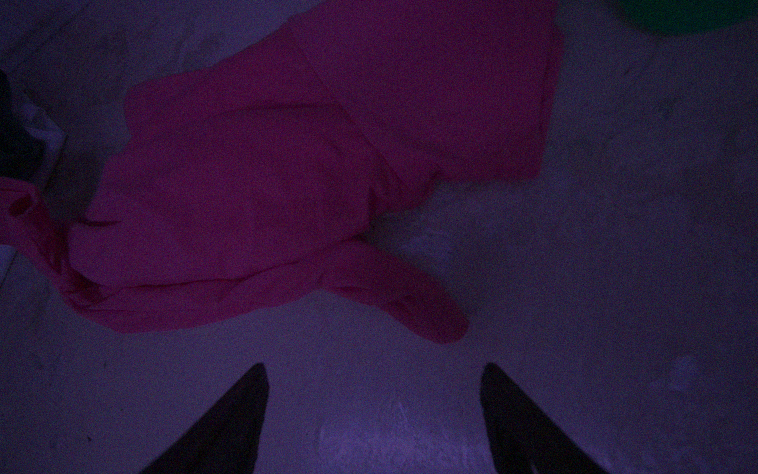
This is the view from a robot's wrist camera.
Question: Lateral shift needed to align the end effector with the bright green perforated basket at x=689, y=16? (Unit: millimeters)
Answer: 152 to the right

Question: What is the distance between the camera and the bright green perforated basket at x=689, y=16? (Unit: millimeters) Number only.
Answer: 127

